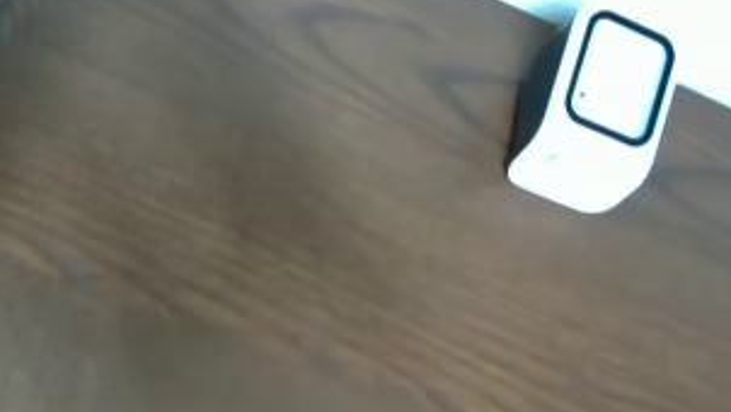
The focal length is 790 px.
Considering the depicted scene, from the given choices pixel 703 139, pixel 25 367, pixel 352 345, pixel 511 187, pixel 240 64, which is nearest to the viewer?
pixel 25 367

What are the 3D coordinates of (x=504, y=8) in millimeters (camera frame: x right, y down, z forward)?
(111, -160, 682)

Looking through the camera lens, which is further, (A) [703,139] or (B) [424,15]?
(A) [703,139]

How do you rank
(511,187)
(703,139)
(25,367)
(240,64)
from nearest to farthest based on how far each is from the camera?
(25,367) → (240,64) → (511,187) → (703,139)

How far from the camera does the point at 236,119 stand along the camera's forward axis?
54.3 centimetres

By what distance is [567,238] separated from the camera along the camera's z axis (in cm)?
60.8

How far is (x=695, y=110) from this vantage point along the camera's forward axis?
71.7 centimetres

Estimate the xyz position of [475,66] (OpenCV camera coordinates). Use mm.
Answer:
(83, -107, 644)

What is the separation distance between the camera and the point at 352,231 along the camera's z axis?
1.774 feet

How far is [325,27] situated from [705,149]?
34.0 cm

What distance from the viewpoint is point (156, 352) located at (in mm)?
456

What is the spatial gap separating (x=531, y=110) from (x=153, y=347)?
328 mm

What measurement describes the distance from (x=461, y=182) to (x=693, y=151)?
22.9 cm

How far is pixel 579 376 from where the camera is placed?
562 millimetres

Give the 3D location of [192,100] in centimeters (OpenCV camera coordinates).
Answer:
(-11.9, -7.1, 53.6)

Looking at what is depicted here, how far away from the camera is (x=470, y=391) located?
525 mm

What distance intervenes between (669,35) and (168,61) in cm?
35.4

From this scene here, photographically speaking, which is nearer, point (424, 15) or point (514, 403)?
point (514, 403)

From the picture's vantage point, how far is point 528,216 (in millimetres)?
603

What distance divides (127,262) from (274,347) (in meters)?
0.106

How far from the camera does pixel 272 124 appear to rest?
552mm

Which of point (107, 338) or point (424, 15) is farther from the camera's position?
point (424, 15)

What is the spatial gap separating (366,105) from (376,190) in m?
0.068
